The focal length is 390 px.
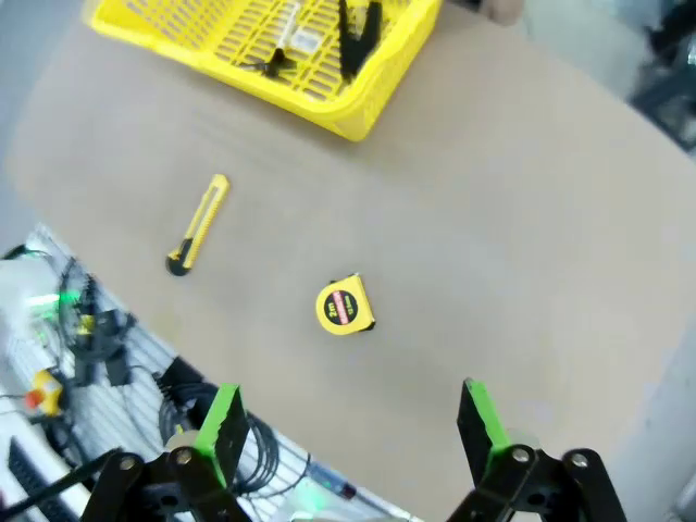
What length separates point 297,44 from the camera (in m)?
0.45

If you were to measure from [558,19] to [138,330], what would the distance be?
183.4 centimetres

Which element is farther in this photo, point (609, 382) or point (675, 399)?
point (675, 399)

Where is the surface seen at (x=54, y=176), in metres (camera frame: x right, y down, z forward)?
(-0.517, -0.165, 0.545)

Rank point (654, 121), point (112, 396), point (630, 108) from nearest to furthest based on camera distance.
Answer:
point (630, 108) → point (112, 396) → point (654, 121)

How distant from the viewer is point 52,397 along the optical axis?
0.66m

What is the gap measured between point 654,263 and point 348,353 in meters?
0.40

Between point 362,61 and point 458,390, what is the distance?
0.40m

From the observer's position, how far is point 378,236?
447 mm

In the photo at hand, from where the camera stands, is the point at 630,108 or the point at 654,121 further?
the point at 654,121

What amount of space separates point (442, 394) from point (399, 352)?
7.0cm

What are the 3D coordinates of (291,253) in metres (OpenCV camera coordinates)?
(-0.067, -0.020, 0.465)

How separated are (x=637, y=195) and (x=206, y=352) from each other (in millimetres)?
588

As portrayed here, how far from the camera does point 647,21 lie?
1179mm

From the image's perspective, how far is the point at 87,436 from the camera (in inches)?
27.47

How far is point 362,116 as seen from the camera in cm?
34.7

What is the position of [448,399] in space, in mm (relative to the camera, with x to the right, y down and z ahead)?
(116, 150, 431)

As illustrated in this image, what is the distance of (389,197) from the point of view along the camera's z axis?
444mm

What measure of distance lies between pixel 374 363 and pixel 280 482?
0.34m

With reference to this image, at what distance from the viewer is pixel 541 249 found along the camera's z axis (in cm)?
41.4

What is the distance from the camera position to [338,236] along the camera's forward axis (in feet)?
1.49

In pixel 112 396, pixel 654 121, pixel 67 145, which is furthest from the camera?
pixel 654 121
